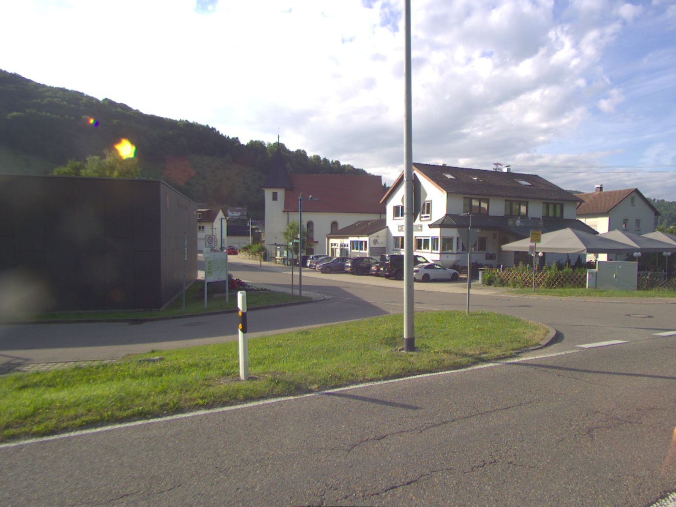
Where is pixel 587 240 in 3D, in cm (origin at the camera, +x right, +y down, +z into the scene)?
(1544, -79, 2548)

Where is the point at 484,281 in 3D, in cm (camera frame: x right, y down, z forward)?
(994, 184, 2806)

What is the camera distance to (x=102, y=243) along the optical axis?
60.7ft

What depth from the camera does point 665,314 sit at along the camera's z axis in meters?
12.4

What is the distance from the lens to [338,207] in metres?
67.3

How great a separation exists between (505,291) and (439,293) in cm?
394

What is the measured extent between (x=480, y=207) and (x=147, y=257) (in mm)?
29634

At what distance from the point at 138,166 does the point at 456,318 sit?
2224 inches

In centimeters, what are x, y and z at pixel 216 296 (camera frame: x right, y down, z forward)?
(-602, 208, 2075)

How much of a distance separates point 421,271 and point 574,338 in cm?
2329

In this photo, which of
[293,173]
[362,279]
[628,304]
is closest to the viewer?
[628,304]

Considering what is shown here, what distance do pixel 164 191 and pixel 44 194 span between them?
4840 mm

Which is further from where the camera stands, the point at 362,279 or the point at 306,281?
the point at 362,279

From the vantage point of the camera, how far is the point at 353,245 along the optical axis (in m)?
47.0

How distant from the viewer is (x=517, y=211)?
38.6 metres

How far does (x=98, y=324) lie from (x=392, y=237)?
3219 cm

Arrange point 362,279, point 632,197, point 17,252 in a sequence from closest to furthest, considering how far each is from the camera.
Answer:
point 17,252
point 362,279
point 632,197

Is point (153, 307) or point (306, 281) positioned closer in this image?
point (153, 307)

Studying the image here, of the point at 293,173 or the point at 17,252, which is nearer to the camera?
the point at 17,252

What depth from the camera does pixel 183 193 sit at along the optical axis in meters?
26.7

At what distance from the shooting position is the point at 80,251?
18.3 m

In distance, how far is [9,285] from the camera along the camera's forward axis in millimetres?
17805

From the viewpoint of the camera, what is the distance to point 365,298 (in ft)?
60.9
